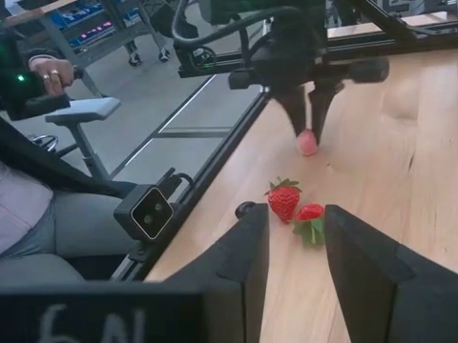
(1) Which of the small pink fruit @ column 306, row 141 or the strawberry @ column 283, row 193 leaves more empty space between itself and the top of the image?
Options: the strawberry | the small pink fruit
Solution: the strawberry
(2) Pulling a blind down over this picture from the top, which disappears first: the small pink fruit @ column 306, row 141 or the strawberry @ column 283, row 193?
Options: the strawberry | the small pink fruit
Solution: the small pink fruit
